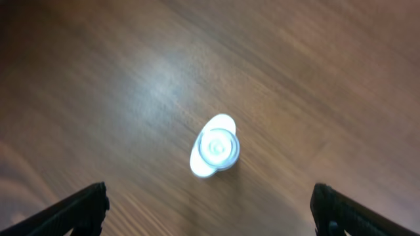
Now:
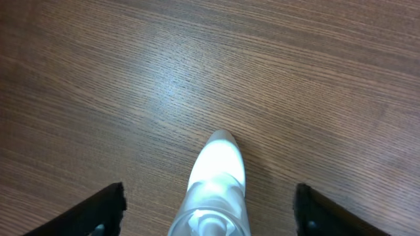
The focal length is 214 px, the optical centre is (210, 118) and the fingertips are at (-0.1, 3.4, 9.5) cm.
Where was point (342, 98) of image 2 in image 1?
[300, 130]
